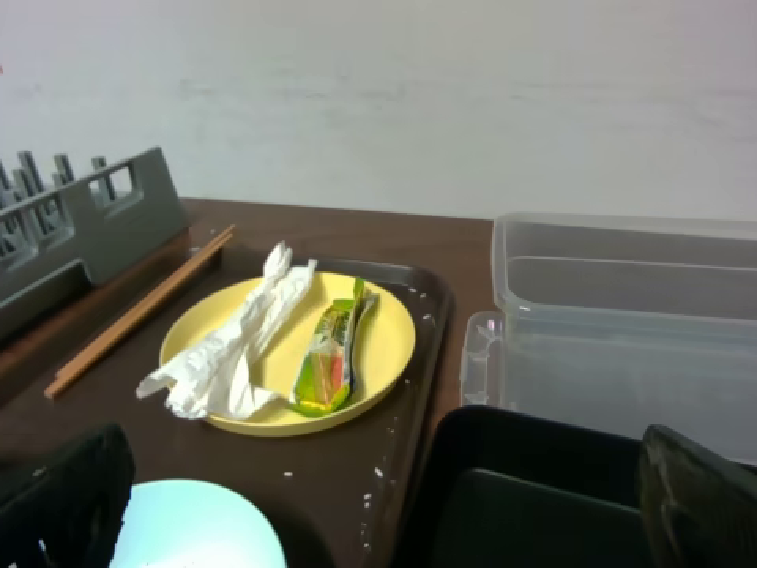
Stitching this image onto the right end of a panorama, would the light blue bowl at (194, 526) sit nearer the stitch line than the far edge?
Yes.

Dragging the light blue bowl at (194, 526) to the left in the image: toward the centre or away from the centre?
Away from the centre.

